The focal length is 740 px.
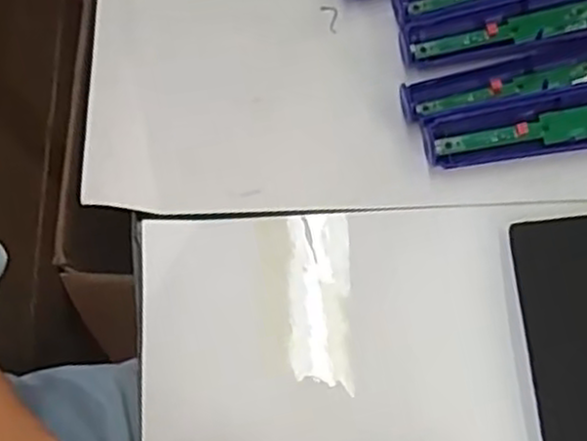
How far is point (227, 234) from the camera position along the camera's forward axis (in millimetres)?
453

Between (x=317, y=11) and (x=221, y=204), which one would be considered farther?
(x=317, y=11)

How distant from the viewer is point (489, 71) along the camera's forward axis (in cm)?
47.8

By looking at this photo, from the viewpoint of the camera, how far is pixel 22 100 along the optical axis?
90.3cm

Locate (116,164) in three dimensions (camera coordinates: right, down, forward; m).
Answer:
(-0.105, -0.032, 0.462)

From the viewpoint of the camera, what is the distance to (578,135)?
458 mm

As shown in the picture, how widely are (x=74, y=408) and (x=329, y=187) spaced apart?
27.8 centimetres

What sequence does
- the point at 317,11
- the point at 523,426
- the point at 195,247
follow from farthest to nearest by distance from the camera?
the point at 317,11, the point at 195,247, the point at 523,426

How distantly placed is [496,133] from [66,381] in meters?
0.39

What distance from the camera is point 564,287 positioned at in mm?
428

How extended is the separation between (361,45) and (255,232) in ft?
0.48

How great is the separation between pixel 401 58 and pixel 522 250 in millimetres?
147

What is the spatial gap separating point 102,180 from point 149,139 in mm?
39

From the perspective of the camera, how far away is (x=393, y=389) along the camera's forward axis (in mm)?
422

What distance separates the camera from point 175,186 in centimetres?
45.7

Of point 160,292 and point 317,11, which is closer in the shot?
point 160,292

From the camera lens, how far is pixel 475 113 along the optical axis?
46.2cm

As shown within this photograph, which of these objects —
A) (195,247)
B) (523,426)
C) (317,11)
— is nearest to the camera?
(523,426)

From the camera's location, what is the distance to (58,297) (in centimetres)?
96.4

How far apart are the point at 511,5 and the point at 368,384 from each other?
10.62 inches

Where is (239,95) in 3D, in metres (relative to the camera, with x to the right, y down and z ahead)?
(-0.033, -0.078, 0.482)

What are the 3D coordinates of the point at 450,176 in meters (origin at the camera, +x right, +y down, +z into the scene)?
(0.098, -0.027, 0.452)

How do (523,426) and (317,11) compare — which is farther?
(317,11)
